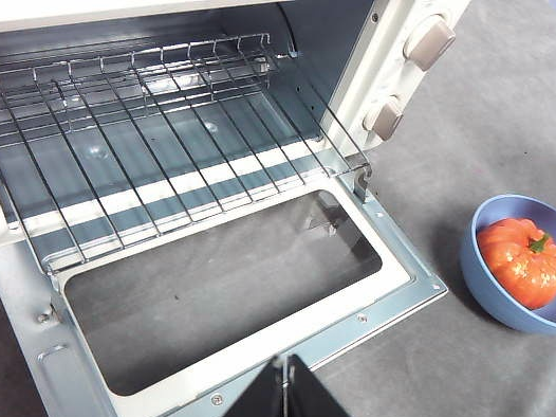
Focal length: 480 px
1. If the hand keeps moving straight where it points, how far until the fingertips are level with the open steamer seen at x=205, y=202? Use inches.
Roughly 10 inches ahead of the tips.
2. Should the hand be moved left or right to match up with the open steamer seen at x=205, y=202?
I'm going with left.
